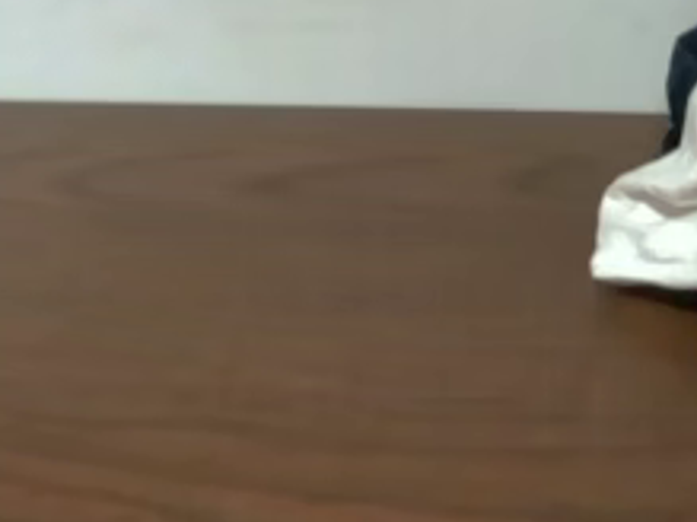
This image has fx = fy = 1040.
### Find which of the point at x=310, y=351 and the point at x=97, y=33 lies farther from the camera.
The point at x=97, y=33.

### Could you estimate how far the point at x=42, y=399 is from the camera in millimeters? A rough figure will do.
Approx. 404 millimeters.

### Can you see whether the point at x=90, y=141 or the point at x=549, y=329 is farther from the camera?
The point at x=90, y=141.

